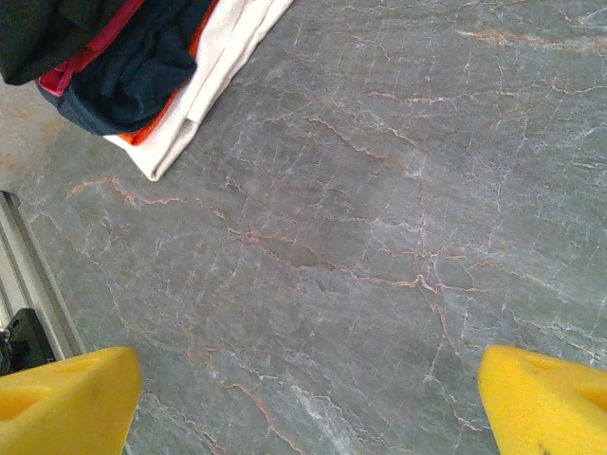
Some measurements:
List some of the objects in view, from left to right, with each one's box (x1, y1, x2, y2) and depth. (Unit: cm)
black folded cloth: [0, 0, 123, 85]; 23.7 cm
black folded cloth: [41, 0, 212, 136]; 29.9 cm
white folded cloth: [104, 0, 293, 181]; 32.1 cm
orange folded cloth: [120, 0, 219, 146]; 33.0 cm

